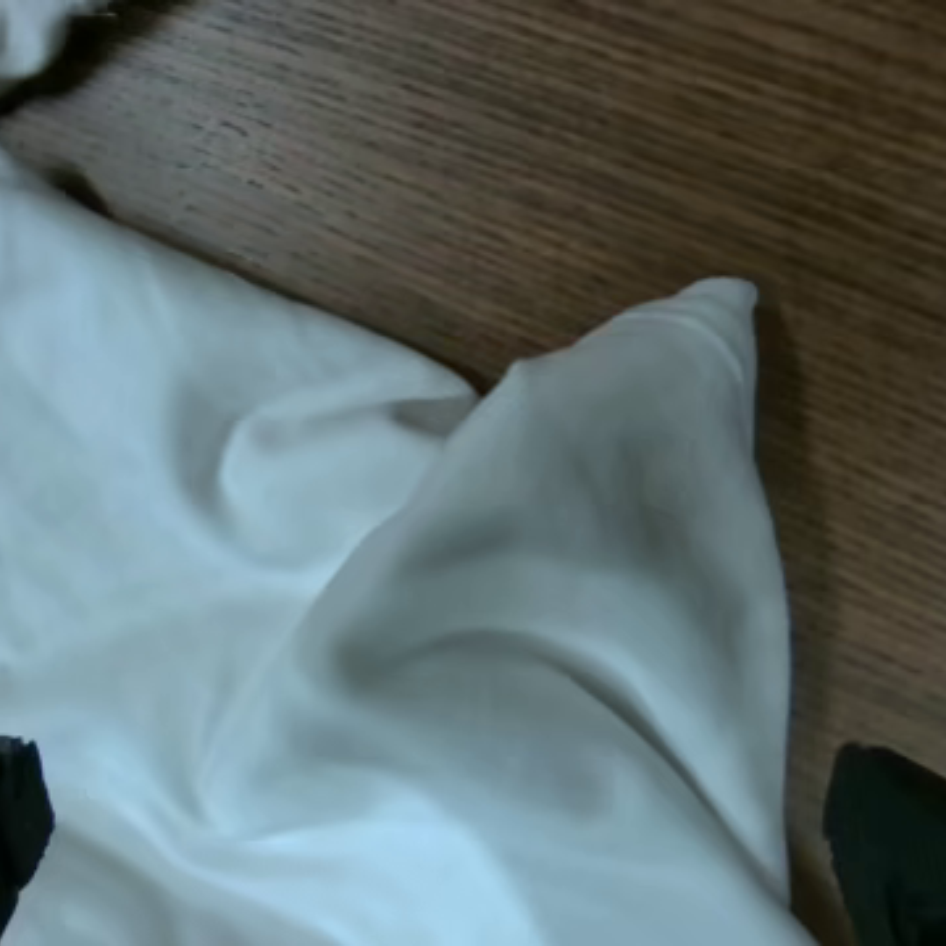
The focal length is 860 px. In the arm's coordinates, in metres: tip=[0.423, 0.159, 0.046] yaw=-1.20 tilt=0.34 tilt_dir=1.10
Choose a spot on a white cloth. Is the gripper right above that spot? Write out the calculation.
White cloth: at (51, 497)
Going straight down, the gripper lands at: (504, 633)
Gap right in the image: about -0.094 m
Gap up in the image: about 0.015 m
Image right, in the arm's axes = (cos(yaw), sin(yaw)) = (cos(-1.20), sin(-1.20)) = (0.362, -0.932)
Image up, in the arm's axes = (-sin(yaw), cos(yaw)) = (0.932, 0.362)
Move = gap right * image right + gap up * image up = -0.094 * (0.362, -0.932) + 0.015 * (0.932, 0.362) = (-0.020, 0.093) m
Goal = tip + move = (0.423, 0.159) + (-0.020, 0.093) = (0.403, 0.252) m
Distance to move = sqrt((-0.020)^2 + 0.093^2) = 0.095 m
Lined up (within 0.02 m)? 0.095 >= 0.02, so no
